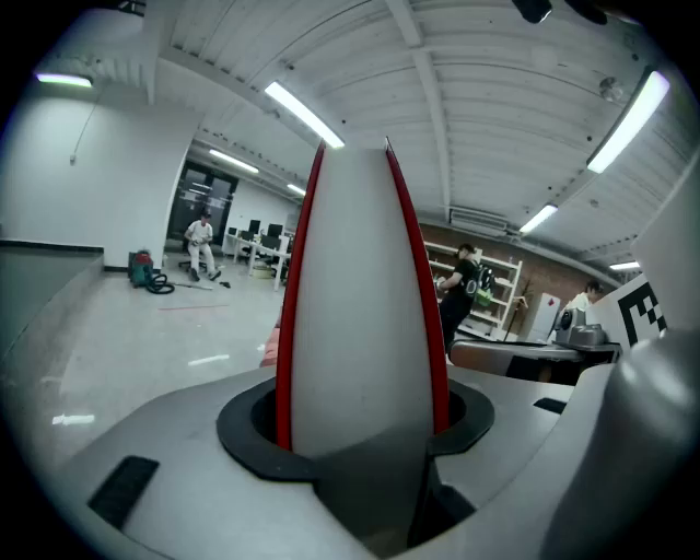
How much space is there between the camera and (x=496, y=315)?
3.297 meters

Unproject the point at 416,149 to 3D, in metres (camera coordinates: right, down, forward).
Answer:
(0.903, -1.907, 1.964)

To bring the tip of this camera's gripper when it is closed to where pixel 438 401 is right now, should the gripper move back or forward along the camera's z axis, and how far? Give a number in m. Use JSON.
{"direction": "back", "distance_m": 0.074}

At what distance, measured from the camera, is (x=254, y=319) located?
1754mm

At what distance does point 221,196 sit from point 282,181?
1.966 m

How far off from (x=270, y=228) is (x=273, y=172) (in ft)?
5.416

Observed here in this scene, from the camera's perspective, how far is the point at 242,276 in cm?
310.0

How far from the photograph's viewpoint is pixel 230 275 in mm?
2910

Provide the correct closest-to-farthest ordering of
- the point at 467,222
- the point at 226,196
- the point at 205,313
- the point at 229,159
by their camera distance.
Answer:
the point at 205,313 → the point at 229,159 → the point at 467,222 → the point at 226,196

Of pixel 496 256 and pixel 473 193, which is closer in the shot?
pixel 473 193

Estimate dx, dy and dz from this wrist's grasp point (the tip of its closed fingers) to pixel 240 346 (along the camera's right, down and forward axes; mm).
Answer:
(-1023, 539, 1136)

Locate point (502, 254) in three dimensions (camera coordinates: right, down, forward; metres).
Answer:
(3.757, -0.647, 3.346)

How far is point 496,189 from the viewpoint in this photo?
2.116 metres

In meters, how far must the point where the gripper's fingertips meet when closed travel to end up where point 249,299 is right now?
2.648

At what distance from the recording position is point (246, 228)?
4586 millimetres

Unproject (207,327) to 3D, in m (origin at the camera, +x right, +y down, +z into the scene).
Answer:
(-1.430, 0.467, 1.268)

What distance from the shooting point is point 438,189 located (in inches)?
113.79

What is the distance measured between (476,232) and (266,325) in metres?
4.881

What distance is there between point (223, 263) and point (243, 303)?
252.0cm

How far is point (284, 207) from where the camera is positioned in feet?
16.924

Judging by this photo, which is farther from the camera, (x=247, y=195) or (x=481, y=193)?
(x=247, y=195)

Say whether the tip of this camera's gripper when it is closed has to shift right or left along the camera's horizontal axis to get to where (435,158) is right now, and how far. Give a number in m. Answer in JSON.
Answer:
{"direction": "right", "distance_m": 1.218}

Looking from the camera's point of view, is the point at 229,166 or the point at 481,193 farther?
the point at 229,166

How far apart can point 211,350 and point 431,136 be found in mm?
3288

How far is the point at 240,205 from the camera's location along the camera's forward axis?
168.69 inches

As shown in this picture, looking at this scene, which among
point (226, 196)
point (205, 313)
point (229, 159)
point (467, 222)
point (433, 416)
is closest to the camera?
point (433, 416)

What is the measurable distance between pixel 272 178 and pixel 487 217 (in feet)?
18.035
